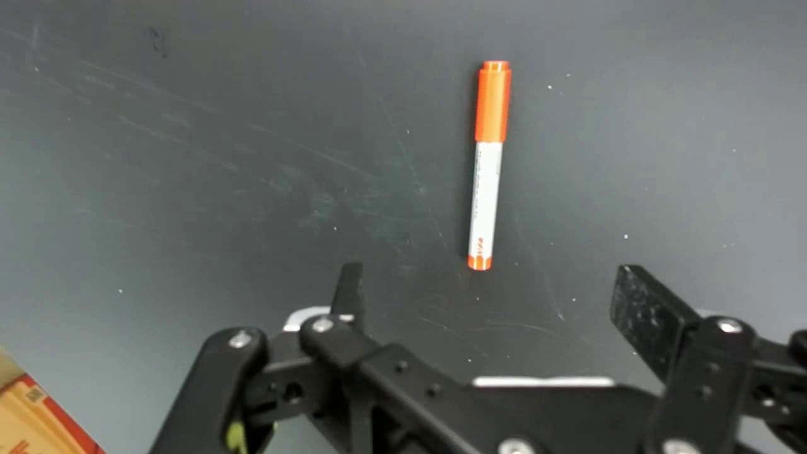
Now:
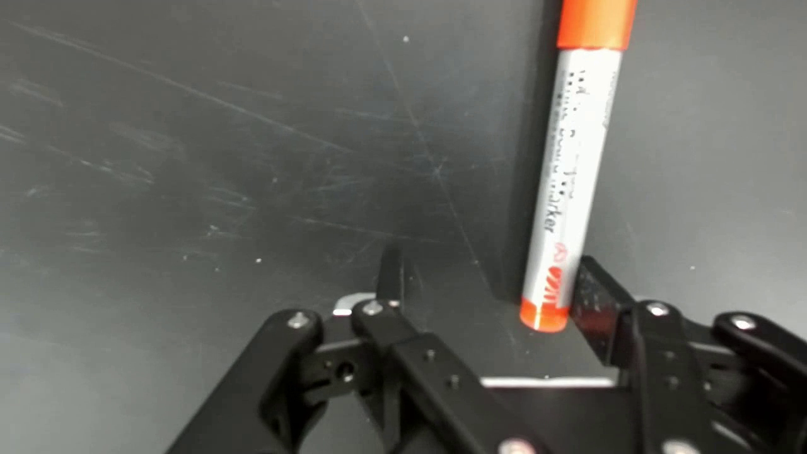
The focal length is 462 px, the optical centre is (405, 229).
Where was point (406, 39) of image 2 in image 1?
[408, 132]
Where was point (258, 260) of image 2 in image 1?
[336, 229]
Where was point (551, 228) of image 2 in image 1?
[476, 219]
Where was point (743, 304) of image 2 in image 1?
[580, 264]
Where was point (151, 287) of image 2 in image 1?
[284, 239]
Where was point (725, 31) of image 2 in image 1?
[555, 132]
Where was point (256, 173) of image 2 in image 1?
[337, 187]
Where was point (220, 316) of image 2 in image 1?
[315, 256]
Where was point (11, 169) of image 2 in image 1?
[229, 181]
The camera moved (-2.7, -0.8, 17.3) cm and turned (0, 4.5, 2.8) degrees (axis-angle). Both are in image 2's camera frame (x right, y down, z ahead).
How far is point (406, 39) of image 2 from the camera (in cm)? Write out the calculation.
Match in image 1: (408, 132)
Lens distortion: small
With the camera's turn undone = (408, 132) rotated by (0, -4.5, -2.8) degrees = (367, 133)
Parallax in y = 133 − 39 = 94 px
Pixels from centre = 133 − 229 = -96 px
Depth = (focal length × move down − pixels from centre × move ahead) / parallax = (462 × (-0.8) − (-96) × 17.3) / 94 = (-369.6 − (-1660.8)) / 94 = 1291.2 / 94 = 13.7 cm
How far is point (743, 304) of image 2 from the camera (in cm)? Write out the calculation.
Match in image 1: (580, 264)
Lens distortion: small
With the camera's turn undone = (580, 264) rotated by (0, -4.5, -2.8) degrees = (541, 256)
Parallax in x = 541 − 743 = -202 px
Pixels from centre = 541 − 405 = 136 px
Depth = (focal length × move right − pixels from centre × move ahead) / parallax = (462 × (-2.7) − 136 × 17.3) / (-202) = (-1247.4 − 2352.8) / (-202) = -3600.2 / (-202) = 17.8 cm
